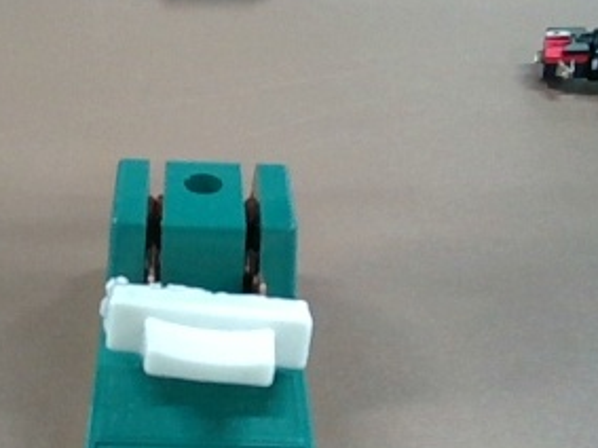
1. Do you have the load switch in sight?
yes
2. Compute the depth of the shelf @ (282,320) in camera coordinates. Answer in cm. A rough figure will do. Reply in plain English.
I can't spot any shelf.
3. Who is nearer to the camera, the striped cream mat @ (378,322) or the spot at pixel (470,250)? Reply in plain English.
This image doesn't seem to have a striped cream mat in it.
